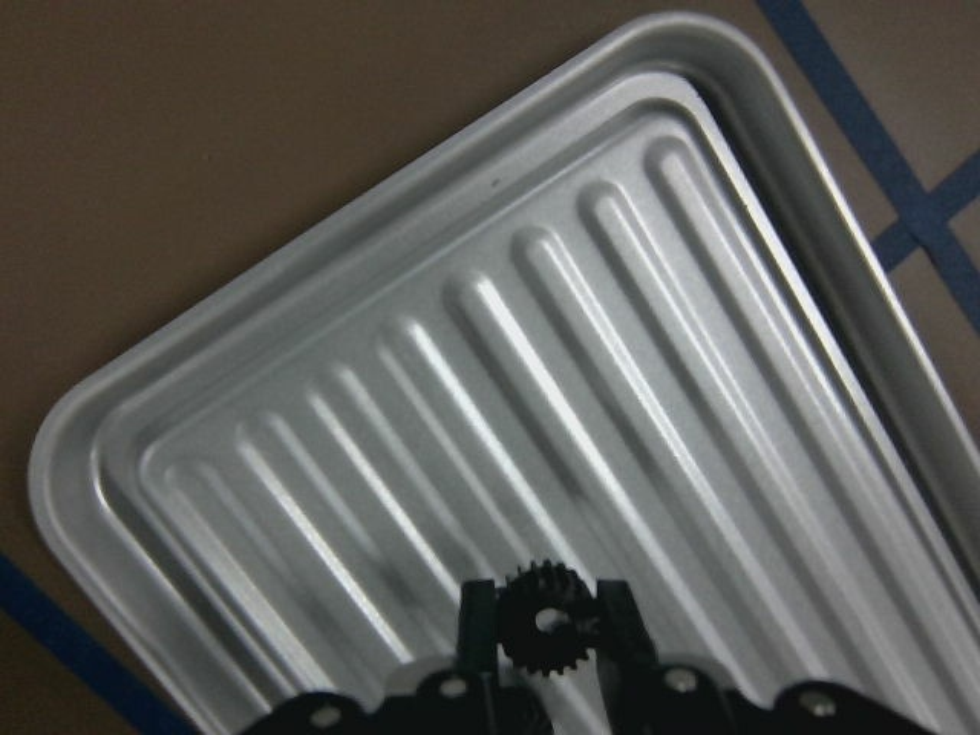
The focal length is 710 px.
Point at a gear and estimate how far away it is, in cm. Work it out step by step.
Pixel: (545, 616)
Opposite edges: (545, 561), (545, 672)
Span in pixels = 672 − 561 = 111 px
True span ≈ 2.3 cm
Distance from the camera = focal length × true span ÷ span in pixels = 710 × 2.3 ÷ 111 = 14.7 cm
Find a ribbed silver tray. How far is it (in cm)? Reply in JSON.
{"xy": [559, 345], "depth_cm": 17.9}
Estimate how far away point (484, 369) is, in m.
0.177
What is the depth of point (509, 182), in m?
0.173
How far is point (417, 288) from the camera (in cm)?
17.3
